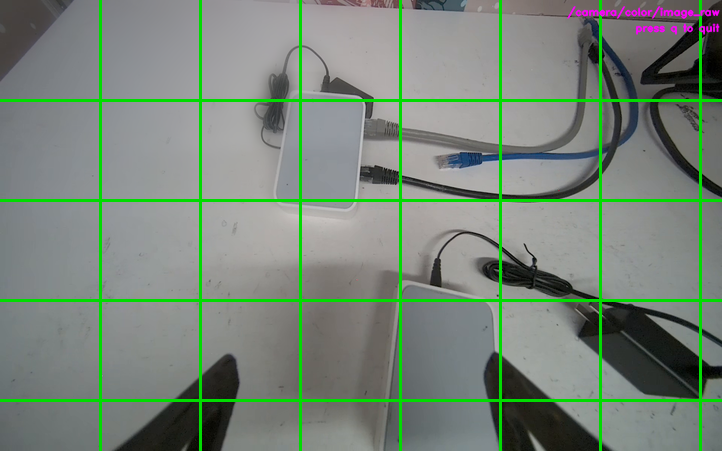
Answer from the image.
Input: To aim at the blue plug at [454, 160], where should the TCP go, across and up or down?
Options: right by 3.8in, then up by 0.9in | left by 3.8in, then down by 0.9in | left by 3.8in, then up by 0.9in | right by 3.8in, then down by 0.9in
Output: right by 3.8in, then up by 0.9in
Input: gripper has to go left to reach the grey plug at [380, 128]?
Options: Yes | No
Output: No
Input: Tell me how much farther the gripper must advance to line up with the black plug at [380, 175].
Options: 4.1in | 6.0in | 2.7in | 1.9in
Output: 6.0in
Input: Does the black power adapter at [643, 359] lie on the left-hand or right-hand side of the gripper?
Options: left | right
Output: right
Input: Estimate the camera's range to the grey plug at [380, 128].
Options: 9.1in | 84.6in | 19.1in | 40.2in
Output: 9.1in
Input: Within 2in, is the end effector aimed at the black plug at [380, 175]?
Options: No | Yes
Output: Yes
